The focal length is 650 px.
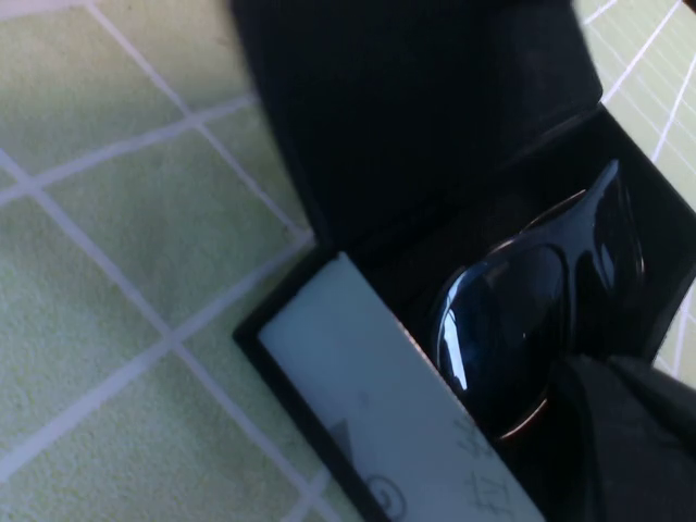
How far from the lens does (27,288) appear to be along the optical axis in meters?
0.117

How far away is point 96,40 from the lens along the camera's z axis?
6.18 inches

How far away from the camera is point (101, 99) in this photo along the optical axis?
5.85 inches

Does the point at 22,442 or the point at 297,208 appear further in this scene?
the point at 297,208

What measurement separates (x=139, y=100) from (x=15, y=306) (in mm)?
62

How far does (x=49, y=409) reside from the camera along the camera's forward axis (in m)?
0.109

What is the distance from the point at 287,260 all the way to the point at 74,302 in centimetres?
5.1

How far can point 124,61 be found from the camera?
6.25 inches

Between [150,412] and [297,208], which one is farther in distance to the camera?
[297,208]

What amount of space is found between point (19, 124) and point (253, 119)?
0.060 meters

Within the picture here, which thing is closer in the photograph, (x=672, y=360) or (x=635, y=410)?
(x=635, y=410)

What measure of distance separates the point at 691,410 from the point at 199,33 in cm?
15.1

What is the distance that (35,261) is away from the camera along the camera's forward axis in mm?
120

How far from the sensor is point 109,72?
0.506ft

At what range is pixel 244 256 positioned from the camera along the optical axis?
14.8 centimetres

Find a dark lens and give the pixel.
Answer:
[501,326]

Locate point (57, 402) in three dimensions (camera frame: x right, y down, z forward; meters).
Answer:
(-0.048, 0.022, 0.111)

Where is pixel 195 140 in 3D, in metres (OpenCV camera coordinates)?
(-0.036, -0.031, 0.158)
